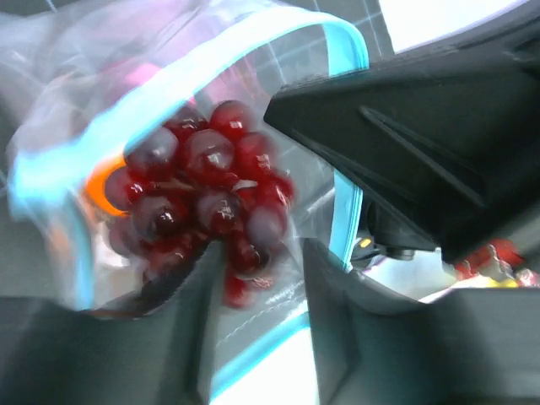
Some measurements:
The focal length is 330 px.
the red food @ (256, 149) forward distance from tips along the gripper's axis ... 2.5 cm
